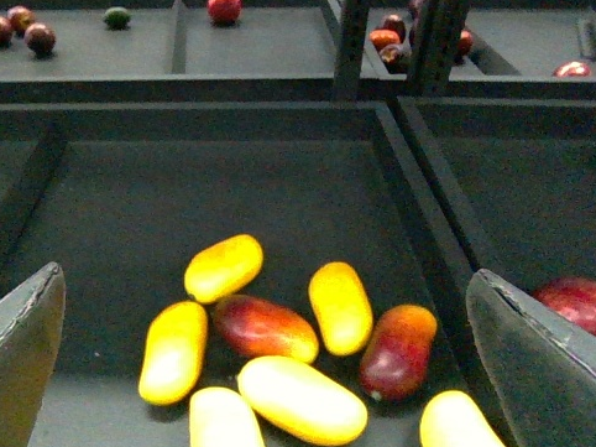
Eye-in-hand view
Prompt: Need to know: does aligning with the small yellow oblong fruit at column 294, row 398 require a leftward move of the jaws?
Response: No

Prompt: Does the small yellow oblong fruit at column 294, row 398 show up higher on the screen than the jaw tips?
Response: No

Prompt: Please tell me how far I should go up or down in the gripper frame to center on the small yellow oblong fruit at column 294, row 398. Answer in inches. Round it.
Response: 13 inches down

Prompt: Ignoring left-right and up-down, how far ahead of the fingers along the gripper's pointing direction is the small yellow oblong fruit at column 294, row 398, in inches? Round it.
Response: 8 inches

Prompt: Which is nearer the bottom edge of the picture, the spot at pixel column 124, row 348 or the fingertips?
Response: The spot at pixel column 124, row 348

